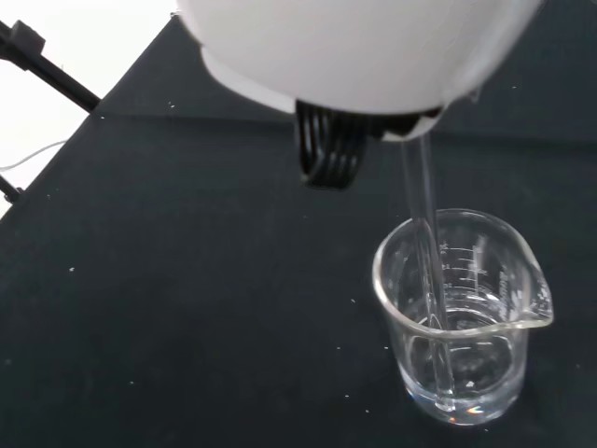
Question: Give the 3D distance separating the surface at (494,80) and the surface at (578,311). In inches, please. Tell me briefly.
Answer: The 3D distance between the surface at (494,80) and the surface at (578,311) comes to 8 inches.

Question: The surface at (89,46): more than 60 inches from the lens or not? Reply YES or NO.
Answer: YES

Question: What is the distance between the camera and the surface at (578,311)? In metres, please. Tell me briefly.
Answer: The depth of the surface at (578,311) is 0.32 metres.

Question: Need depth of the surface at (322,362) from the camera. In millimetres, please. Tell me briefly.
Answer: The surface at (322,362) appears at a camera distance of 339 millimetres.

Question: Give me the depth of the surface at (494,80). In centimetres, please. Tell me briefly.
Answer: From the viewpoint of this photo, the surface at (494,80) is 46 centimetres away.

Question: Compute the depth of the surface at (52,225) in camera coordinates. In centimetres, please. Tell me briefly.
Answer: Seen from the camera, the surface at (52,225) lies at a depth of 48 centimetres.

